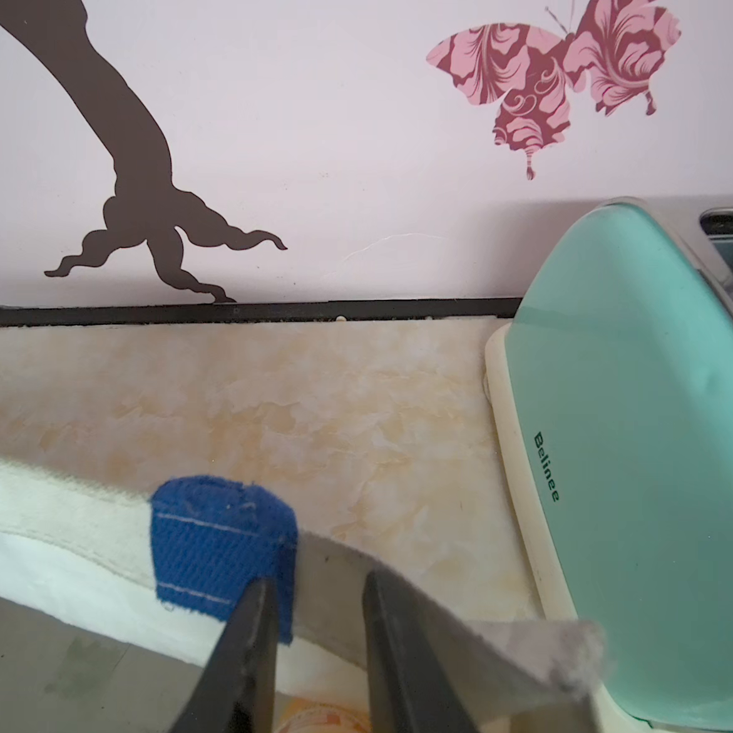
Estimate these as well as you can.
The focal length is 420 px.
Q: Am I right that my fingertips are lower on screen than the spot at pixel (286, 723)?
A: no
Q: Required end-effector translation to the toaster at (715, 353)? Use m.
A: right by 0.164 meters; up by 0.012 meters; forward by 0.098 meters
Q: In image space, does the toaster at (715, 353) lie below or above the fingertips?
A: above
